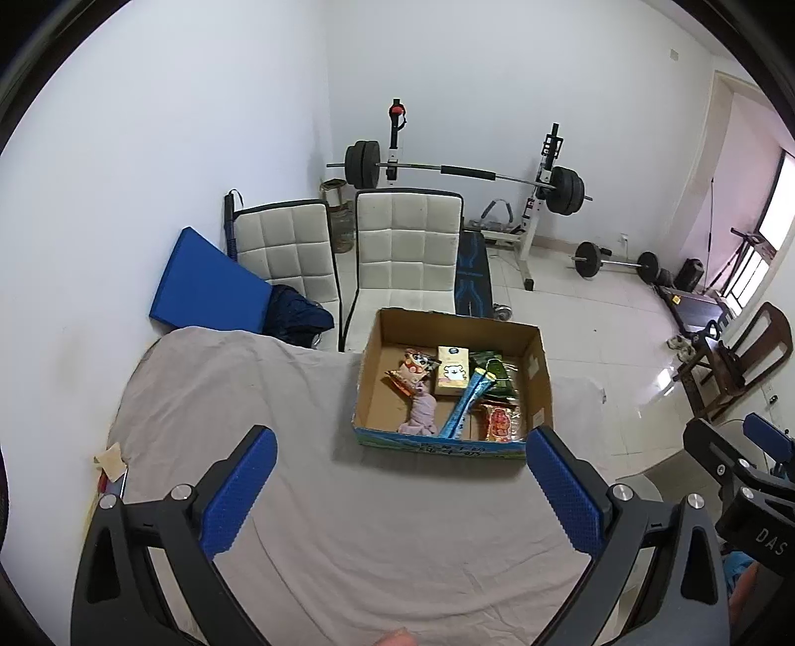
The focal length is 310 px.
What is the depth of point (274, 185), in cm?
124.2
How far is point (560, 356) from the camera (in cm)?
156.2
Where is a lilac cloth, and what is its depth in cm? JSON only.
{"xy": [421, 413], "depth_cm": 52.0}
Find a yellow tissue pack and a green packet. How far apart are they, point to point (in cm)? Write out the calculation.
Yellow tissue pack: pixel (451, 378), depth ≈ 56.2 cm
Green packet: pixel (504, 387), depth ≈ 54.6 cm
Difference in the image plane ≈ 10.0 cm
Depth difference = 56.2 - 54.6 = 1.6 cm
Straight-line distance = sqrt(difference in the image plane^2 + depth difference^2) = sqrt(10.0^2 + 1.6^2) = 10.1 cm
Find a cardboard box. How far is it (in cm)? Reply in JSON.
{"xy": [542, 378], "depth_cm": 50.8}
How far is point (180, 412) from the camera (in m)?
0.506
